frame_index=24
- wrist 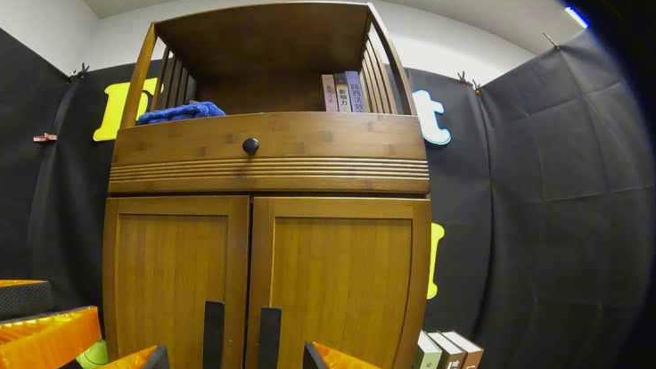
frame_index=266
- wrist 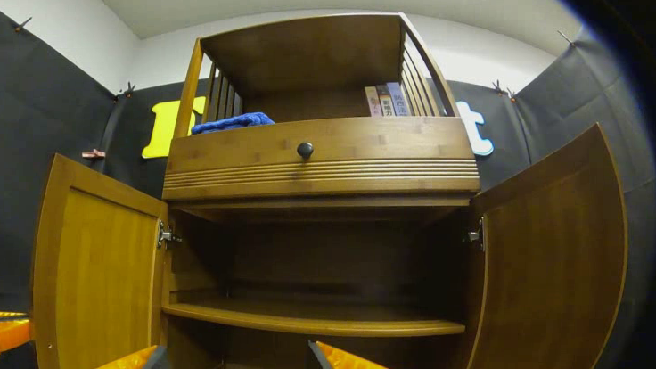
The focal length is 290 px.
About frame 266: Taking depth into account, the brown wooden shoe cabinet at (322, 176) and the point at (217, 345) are 582 millimeters apart.
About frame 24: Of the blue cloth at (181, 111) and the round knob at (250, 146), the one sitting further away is the blue cloth.
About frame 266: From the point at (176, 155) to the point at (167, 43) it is 2222 millimeters.
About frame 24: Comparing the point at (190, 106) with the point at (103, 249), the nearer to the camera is the point at (103, 249).
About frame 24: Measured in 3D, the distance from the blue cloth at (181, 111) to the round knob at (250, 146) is 218 millimeters.
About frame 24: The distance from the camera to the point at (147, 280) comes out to 377 millimeters.
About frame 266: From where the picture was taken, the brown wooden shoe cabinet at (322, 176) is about 456 millimeters away.
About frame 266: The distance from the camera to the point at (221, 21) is 2020 millimeters.
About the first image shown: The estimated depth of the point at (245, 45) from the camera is 780 millimeters.
